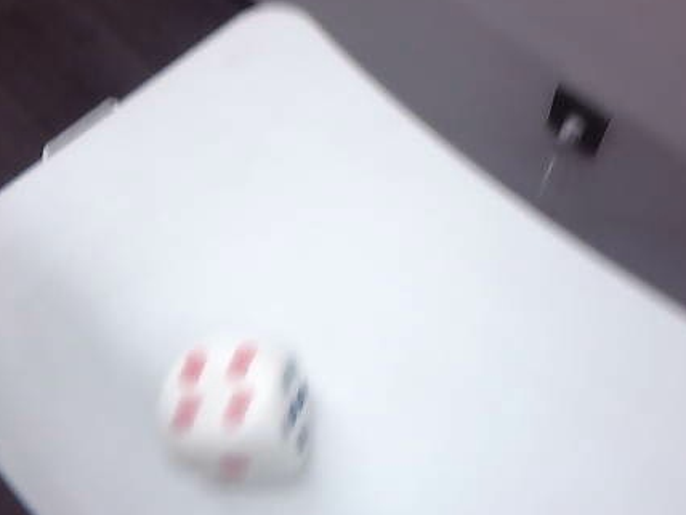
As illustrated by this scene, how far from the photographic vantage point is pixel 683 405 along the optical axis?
52.4 cm

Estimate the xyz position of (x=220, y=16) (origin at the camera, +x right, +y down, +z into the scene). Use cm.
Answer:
(-27.5, -53.9, 168.0)

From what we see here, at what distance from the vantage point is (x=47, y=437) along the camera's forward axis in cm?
54.9

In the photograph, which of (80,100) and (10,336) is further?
(80,100)

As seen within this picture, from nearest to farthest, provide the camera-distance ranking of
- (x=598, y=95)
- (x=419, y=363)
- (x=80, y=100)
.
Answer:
(x=419, y=363)
(x=598, y=95)
(x=80, y=100)

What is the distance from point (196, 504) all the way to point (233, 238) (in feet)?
0.724

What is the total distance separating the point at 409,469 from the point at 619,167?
2.187 ft

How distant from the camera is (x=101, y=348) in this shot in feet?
1.903

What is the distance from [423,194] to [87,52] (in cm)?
127.2

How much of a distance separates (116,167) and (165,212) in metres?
0.070

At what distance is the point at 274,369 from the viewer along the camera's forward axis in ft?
1.574

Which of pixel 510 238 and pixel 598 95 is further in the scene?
pixel 598 95

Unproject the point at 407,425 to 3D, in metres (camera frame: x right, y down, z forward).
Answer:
(0.048, 0.125, 0.533)

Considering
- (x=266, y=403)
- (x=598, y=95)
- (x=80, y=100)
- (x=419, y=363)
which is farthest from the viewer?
(x=80, y=100)

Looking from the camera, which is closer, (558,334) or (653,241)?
(558,334)

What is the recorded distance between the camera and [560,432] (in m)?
0.522

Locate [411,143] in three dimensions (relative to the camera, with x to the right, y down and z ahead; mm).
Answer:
(61, -102, 657)

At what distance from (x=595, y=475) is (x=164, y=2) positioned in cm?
153.2

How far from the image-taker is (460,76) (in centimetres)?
117.0

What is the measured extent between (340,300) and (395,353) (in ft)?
0.208

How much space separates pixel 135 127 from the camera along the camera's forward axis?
686 millimetres

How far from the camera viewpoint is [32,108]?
1590mm

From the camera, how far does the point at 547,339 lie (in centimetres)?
55.7
